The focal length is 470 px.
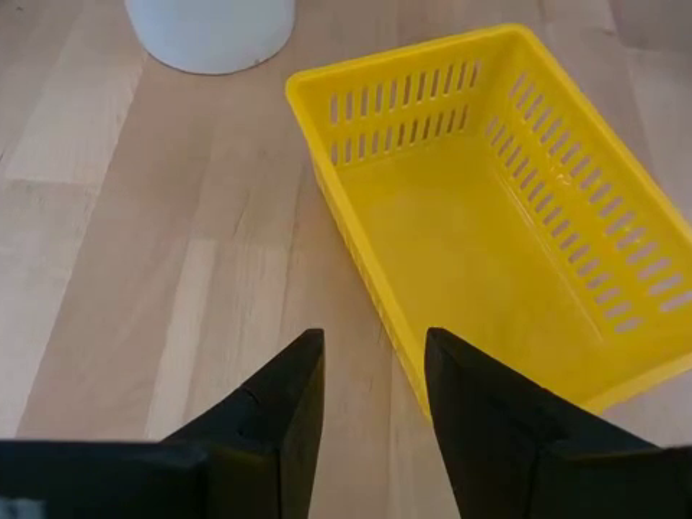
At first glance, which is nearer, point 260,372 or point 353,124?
point 260,372

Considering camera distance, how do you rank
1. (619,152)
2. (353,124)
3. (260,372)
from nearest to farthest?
1. (260,372)
2. (619,152)
3. (353,124)

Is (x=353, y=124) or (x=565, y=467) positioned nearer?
(x=565, y=467)

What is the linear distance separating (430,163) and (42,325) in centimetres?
19.2

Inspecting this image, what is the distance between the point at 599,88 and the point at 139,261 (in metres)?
0.272

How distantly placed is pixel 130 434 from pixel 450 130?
20.1 centimetres

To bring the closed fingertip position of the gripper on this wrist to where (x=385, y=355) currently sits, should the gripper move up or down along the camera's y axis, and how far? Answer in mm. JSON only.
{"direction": "down", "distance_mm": 20}

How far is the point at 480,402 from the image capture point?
75 mm

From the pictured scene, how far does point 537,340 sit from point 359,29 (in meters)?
0.206

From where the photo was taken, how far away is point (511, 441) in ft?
0.215

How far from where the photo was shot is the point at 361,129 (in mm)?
214

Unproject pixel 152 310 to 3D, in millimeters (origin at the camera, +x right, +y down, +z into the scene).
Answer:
(-83, 22, 196)

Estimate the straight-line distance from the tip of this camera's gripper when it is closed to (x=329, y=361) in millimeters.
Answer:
87

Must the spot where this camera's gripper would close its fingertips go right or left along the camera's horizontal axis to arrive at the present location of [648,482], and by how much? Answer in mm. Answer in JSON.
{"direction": "right", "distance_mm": 20}

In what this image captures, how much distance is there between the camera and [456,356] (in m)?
0.088

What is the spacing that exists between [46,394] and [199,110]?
154mm

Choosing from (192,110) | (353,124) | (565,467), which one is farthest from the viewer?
(192,110)

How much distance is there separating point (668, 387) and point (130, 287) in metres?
0.235

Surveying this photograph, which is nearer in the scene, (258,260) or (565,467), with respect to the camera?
(565,467)

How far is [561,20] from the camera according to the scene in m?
0.303

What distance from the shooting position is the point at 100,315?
0.632ft

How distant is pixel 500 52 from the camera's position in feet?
0.690

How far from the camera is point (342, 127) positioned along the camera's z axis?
0.685 feet

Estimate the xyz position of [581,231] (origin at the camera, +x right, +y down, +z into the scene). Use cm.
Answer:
(10.2, -1.2, 20.5)

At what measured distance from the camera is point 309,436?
0.261ft

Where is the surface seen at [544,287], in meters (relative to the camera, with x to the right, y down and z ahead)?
(0.090, 0.013, 0.215)

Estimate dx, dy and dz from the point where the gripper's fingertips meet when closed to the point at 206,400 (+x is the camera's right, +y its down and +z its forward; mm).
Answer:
(-61, 35, 72)
